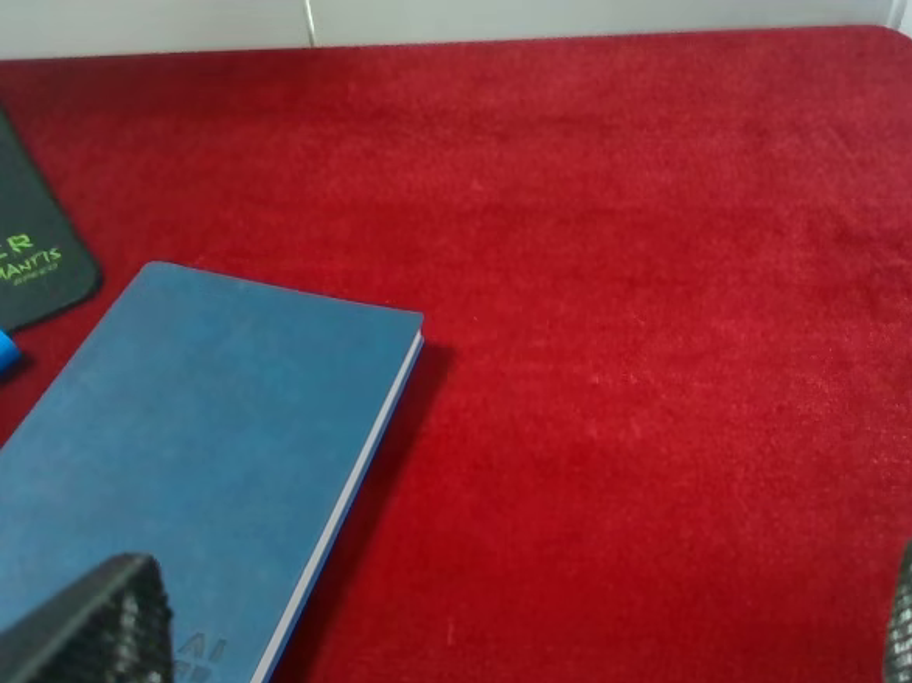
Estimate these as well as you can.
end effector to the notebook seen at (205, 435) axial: 0.284 meters
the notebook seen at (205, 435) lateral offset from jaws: left by 0.125 meters
